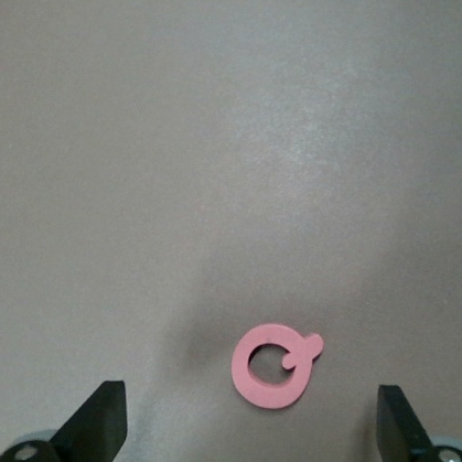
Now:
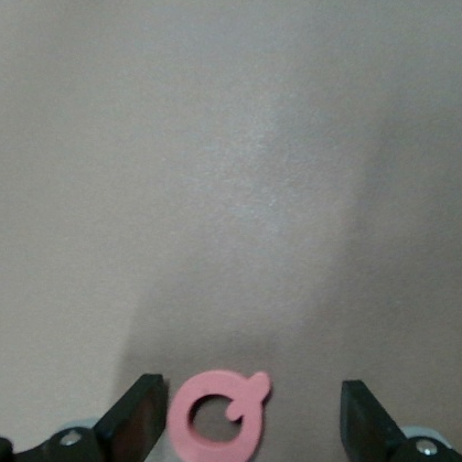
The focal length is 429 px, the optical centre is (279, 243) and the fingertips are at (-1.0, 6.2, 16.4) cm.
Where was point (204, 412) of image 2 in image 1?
[262, 356]
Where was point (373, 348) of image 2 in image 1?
[416, 336]
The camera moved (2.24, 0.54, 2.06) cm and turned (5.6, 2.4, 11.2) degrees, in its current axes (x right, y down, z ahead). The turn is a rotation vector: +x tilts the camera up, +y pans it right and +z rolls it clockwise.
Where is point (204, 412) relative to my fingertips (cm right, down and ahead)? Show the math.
In image 1: (262, 356)
Lens distortion: small
Without the rotation = (262, 356) rotated by (-5.6, -2.4, -11.2) degrees = (270, 405)
Disparity in x = 270 − 204 = 66 px
Pixels from centre = 270 − 279 = -9 px
Depth = (focal length × move right − pixels from centre × move ahead) ÷ disparity = (429 × 2.24 − (-9) × 2.06) ÷ 66 = (960.96 − (-18.54)) ÷ 66 = 979.5 ÷ 66 = 14.8 cm
Right of the camera = (x − centre x) × depth ÷ focal length = (204 − 279) × 14.8 ÷ 429 = -2.6 cm
Down from the camera = (y − centre y) × depth ÷ focal length = (412 − 243) × 14.8 ÷ 429 = 5.8 cm
Offset = (right, down, depth) − fingertips = (-2.6, 5.8, 14.8) − (-1.0, 6.2, 16.4) = (-1.6, -0.4, -1.6) cm
Would the fingertips close on that exact spot? yes
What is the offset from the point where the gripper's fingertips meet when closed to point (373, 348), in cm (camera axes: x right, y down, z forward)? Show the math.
In image 1: (416, 336)
Lens distortion: small
Without the rotation = (416, 336) rotated by (-5.6, -2.4, -11.2) degrees = (419, 352)
Disparity in x = 419 − 373 = 46 px
Pixels from centre = 419 − 279 = 140 px
Depth = (focal length × move right − pixels from centre × move ahead) ÷ disparity = (429 × 2.24 − 140 × 2.06) ÷ 46 = (960.96 − 288.4) ÷ 46 = 672.56 ÷ 46 = 14.6 cm
Right of the camera = (x − centre x) × depth ÷ focal length = (373 − 279) × 14.6 ÷ 429 = 3.2 cm
Down from the camera = (y − centre y) × depth ÷ focal length = (348 − 243) × 14.6 ÷ 429 = 3.6 cm
Offset = (right, down, depth) − fingertips = (3.2, 3.6, 14.6) − (-1.0, 6.2, 16.4) = (4.2, -2.6, -1.8) cm
Would the fingertips close on that exact spot? no
